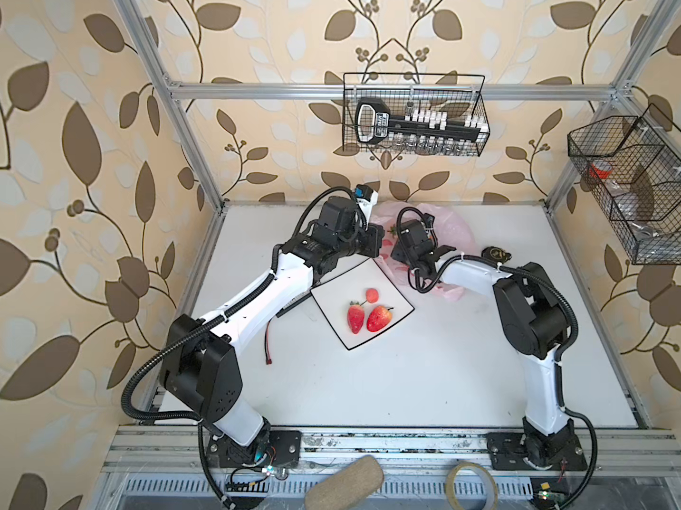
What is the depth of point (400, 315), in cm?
94.0
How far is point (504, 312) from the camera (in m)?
0.563
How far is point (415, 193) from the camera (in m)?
1.237
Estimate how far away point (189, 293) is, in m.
1.074
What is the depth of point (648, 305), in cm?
84.8
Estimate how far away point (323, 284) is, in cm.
101.2
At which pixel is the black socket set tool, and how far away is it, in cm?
(374, 120), 85.6 cm
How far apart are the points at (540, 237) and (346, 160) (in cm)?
68.1
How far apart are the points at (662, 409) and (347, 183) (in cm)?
102.8
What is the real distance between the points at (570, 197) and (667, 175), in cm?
43.0
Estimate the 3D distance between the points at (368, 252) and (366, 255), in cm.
0.7
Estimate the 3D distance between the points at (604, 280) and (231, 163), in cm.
118.4
